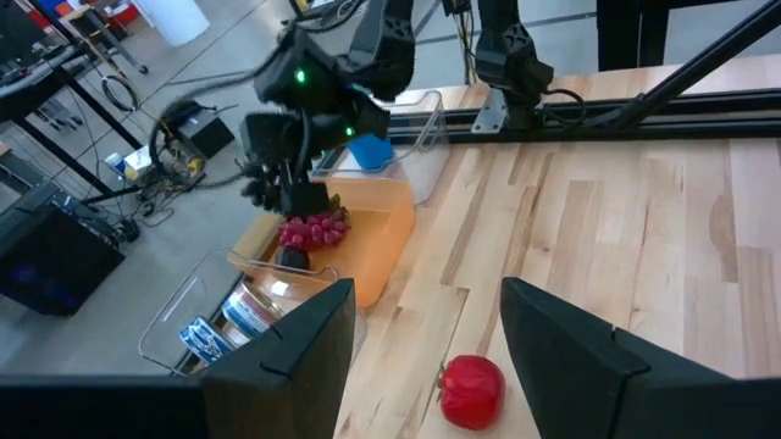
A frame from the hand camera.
The planar move that aligns the end effector with the red fruit at pixel [470, 384] is 2 in right and 8 in down.
For the fingertips to be even with the red fruit at pixel [470, 384], the arm must advance 8 in.
